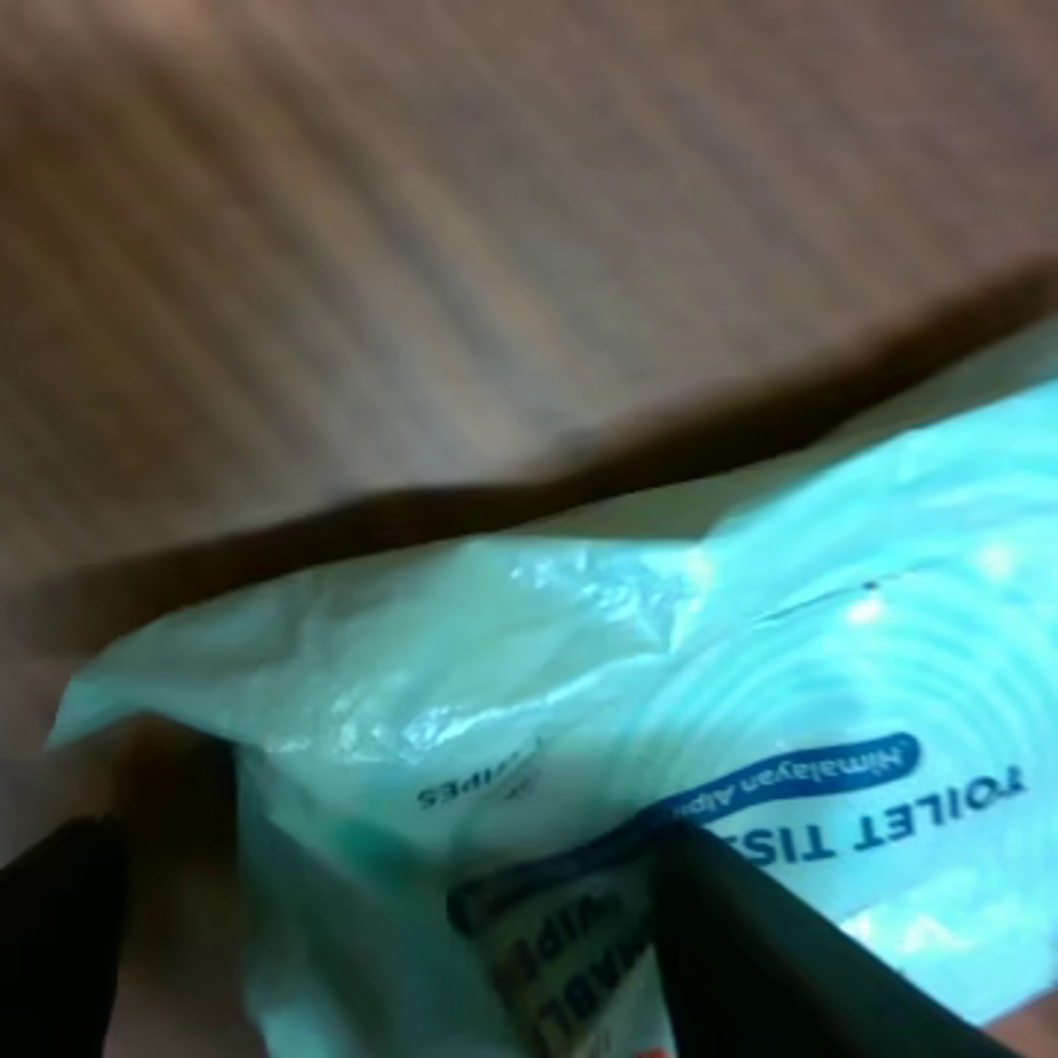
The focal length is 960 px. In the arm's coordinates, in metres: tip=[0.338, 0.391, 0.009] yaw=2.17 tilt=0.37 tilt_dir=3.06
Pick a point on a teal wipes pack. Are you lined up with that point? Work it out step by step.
Teal wipes pack: pixel (874, 650)
Spot straight below the gripper: (389, 873)
Error right in the picture ≈ 0.049 m
Error up in the picture ≈ 0.022 m
Picture right, in the arm's axes = (cos(yaw), sin(yaw)) = (cos(2.17), sin(2.17)) = (-0.564, 0.826)
Picture up, in the arm's axes = (-sin(yaw), cos(yaw)) = (-0.826, -0.564)
Move = error right × picture right + error up × picture up = 0.049 × (-0.564, 0.826) + 0.022 × (-0.826, -0.564) = (-0.046, 0.028) m
Goal = tip + move = (0.338, 0.391) + (-0.046, 0.028) = (0.292, 0.419) m
Length of the move = √((-0.046)² + 0.028²) = 0.054 m
Lined up (within 0.02 m)? 0.054 ≥ 0.02, so no
